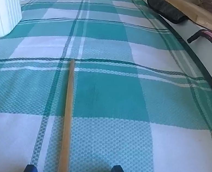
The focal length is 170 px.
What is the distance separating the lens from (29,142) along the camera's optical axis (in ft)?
0.401

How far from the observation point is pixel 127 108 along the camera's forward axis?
0.167 meters

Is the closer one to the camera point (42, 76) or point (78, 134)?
point (78, 134)

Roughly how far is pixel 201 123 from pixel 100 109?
0.387 feet

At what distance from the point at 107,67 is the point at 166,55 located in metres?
0.120

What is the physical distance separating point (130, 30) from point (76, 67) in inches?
6.84

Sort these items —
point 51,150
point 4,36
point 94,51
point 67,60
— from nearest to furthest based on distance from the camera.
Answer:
1. point 51,150
2. point 67,60
3. point 94,51
4. point 4,36

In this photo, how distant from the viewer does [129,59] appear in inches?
9.46

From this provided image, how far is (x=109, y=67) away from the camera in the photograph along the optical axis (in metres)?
0.218

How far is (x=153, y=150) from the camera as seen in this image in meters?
0.136

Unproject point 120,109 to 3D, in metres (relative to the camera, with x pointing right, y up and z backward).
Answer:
(0.015, -0.023, -0.165)

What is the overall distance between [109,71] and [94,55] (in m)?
0.040

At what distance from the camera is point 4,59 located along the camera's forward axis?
210 mm

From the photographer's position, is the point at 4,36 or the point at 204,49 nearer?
the point at 204,49

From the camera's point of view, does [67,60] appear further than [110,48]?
No

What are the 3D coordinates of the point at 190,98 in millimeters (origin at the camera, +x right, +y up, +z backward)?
(110, -11, -198)

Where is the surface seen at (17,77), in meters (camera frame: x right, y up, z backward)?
(-0.103, 0.014, -0.180)

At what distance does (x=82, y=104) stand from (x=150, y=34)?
0.811 feet

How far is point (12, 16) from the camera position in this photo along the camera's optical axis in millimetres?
280

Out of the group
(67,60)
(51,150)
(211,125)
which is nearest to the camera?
(51,150)

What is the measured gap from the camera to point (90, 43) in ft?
0.856

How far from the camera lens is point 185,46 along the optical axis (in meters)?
0.307

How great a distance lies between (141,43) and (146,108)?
154 millimetres
